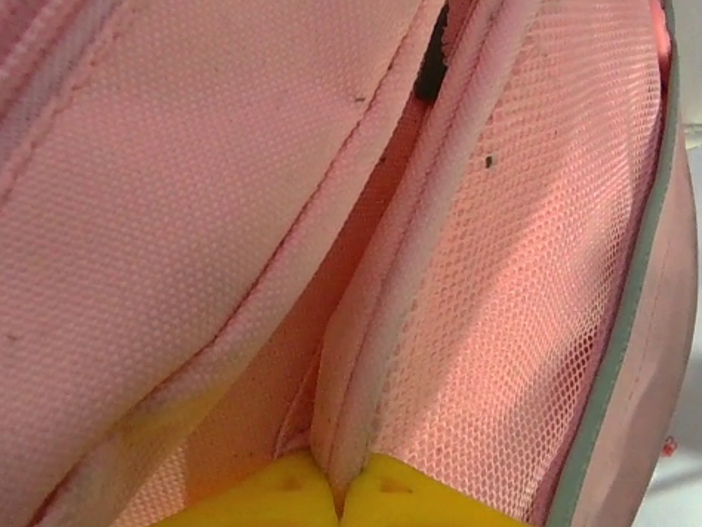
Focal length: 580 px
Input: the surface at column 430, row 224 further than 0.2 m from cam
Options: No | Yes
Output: No
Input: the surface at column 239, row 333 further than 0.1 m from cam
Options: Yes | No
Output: No
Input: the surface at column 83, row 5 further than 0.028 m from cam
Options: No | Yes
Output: Yes
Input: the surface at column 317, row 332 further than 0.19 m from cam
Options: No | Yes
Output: No
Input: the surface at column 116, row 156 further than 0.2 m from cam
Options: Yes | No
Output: No
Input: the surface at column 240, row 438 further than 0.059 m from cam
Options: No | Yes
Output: Yes
